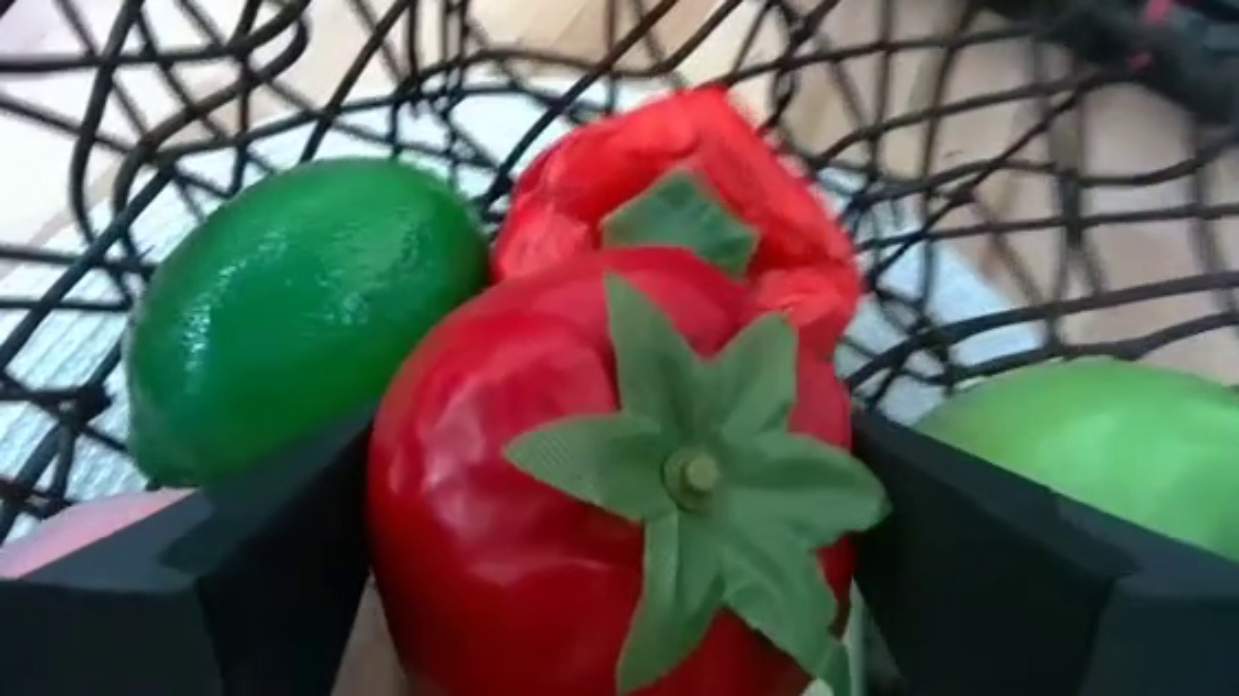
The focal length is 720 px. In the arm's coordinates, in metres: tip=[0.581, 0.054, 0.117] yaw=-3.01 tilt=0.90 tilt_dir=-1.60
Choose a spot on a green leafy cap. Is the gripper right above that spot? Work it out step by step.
Green leafy cap: pixel (579, 476)
Spot straight below the gripper: (606, 430)
Gap right in the image: about -0.012 m
Gap up in the image: about -0.018 m
Image right, in the arm's axes = (cos(yaw), sin(yaw)) = (cos(-3.01), sin(-3.01)) = (-0.991, -0.131)
Image up, in the arm's axes = (-sin(yaw), cos(yaw)) = (0.131, -0.991)
Move = gap right * image right + gap up * image up = -0.012 * (-0.991, -0.131) + (-0.018) * (0.131, -0.991) = (0.010, 0.019) m
Target = tip + move = (0.581, 0.054) + (0.010, 0.019) = (0.591, 0.073) m
Length of the move = sqrt(0.010^2 + 0.019^2) = 0.021 m
Lined up (within 0.02 m)? 0.021 >= 0.02, so no
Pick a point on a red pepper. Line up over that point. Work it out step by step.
Red pepper: pixel (678, 170)
Spot straight below the gripper: (606, 430)
Gap right in the image: about 0.019 m
Gap up in the image: about 0.057 m
Image right, in the arm's axes = (cos(yaw), sin(yaw)) = (cos(-3.01), sin(-3.01)) = (-0.991, -0.131)
Image up, in the arm's axes = (-sin(yaw), cos(yaw)) = (0.131, -0.991)
Move = gap right * image right + gap up * image up = 0.019 * (-0.991, -0.131) + 0.057 * (0.131, -0.991) = (-0.011, -0.059) m
Target = tip + move = (0.581, 0.054) + (-0.011, -0.059) = (0.570, -0.005) m
Length of the move = sqrt((-0.011)^2 + (-0.059)^2) = 0.060 m
Lined up before moving (within 0.02 m)? 0.060 >= 0.02, so no
